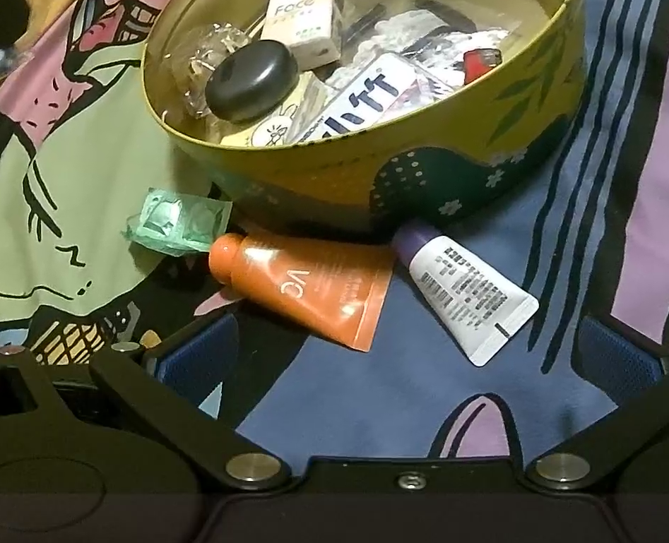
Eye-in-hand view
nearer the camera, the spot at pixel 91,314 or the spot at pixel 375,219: the spot at pixel 375,219
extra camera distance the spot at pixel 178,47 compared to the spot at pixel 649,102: 3.6 inches
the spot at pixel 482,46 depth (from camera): 11.4 inches
